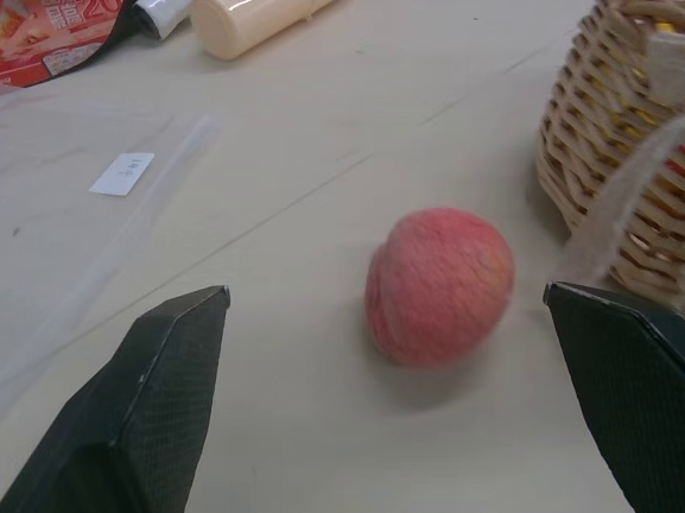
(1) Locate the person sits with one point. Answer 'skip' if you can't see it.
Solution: skip
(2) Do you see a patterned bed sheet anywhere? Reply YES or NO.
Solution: NO
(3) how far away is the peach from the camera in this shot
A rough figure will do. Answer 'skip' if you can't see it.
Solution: ~173mm
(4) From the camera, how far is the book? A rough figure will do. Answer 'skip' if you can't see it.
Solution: skip
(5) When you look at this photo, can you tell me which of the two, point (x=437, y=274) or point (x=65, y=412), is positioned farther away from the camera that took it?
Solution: Point (x=437, y=274)
